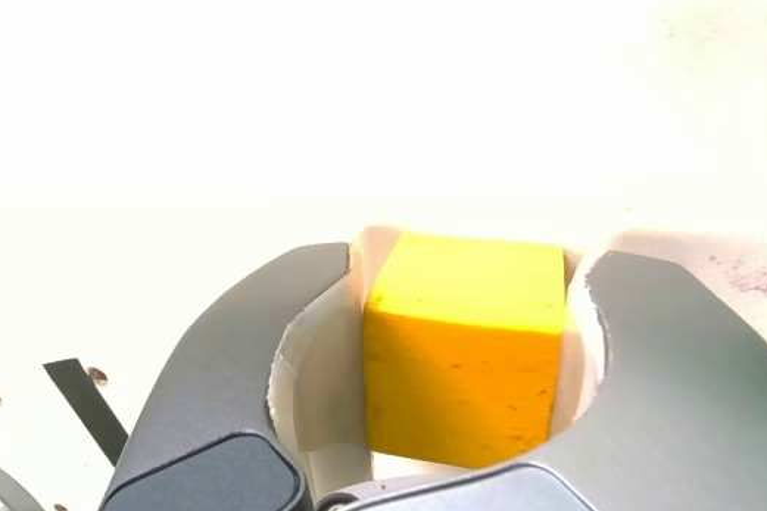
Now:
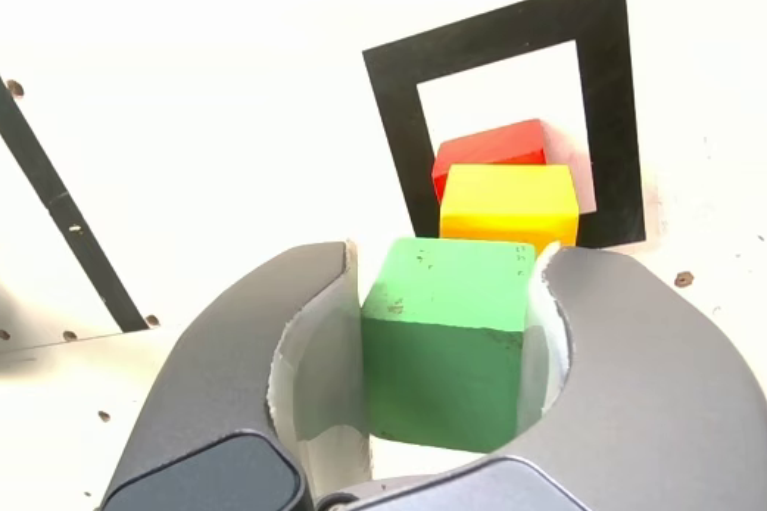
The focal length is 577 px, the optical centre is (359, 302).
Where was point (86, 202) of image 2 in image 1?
hidden
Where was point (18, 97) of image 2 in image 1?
[99, 382]
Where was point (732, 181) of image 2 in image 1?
out of view
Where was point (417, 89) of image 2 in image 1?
hidden
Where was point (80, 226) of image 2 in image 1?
hidden
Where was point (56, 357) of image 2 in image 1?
out of view
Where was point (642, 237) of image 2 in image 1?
out of view
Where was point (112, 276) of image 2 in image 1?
out of view
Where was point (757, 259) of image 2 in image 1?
out of view
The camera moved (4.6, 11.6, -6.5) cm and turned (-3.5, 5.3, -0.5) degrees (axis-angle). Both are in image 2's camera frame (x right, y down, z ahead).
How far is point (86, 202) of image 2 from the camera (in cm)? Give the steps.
In image 1: hidden, so can't triangulate
Depth ≈ 29.9 cm
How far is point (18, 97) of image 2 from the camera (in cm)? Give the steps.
In image 1: (99, 382)
Lens distortion: small
Without the rotation = (99, 382) rotated by (3.5, -5.3, 0.5) degrees = (33, 347)
Disparity in y = 347 - 97 = 250 px
Pixels from centre = 347 - 302 = 45 px
Depth = (focal length · move down - pixels from centre · move ahead) / disparity = (577 · 11.6 - 45 · (-6.5)) / 250 = (6693.2 - (-292.5)) / 250 = 6985.7 / 250 = 27.9 cm
